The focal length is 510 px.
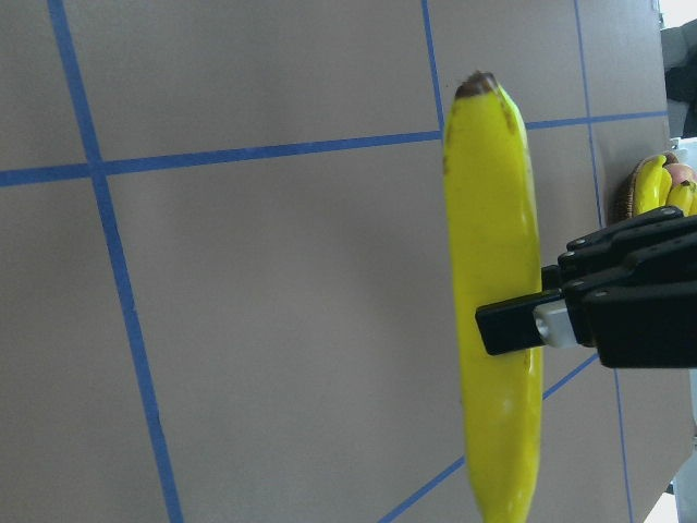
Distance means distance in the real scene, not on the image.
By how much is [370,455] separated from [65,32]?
46.0cm

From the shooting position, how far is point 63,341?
1.130 ft

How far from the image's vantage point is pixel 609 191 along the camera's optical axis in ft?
3.00

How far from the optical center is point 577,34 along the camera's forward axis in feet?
2.75

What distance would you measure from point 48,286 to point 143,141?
4.88 inches

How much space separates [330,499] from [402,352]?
0.17m

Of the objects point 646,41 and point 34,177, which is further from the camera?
point 646,41

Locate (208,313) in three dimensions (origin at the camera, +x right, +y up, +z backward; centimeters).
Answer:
(-11.4, -4.0, -41.3)

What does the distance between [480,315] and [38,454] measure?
30.8 centimetres

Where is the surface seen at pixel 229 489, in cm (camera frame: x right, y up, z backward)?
(-10.0, -19.0, -42.5)

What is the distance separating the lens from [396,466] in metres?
0.56

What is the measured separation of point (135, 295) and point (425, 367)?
1.112ft

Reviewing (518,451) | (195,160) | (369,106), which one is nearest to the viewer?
(518,451)

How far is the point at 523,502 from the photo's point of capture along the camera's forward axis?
0.770 feet

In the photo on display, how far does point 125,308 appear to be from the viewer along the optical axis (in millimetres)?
371

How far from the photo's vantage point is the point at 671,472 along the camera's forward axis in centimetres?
111.1

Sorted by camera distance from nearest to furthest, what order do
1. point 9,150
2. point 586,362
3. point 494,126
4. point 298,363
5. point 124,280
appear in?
point 494,126, point 9,150, point 124,280, point 298,363, point 586,362

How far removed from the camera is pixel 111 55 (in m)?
0.36

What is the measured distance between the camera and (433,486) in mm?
593

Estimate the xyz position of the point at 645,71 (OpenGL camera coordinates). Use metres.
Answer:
(0.605, 0.392, -1.026)

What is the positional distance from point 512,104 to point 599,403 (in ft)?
2.74

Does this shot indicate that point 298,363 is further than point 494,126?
Yes

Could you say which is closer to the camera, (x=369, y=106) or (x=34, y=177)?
(x=34, y=177)
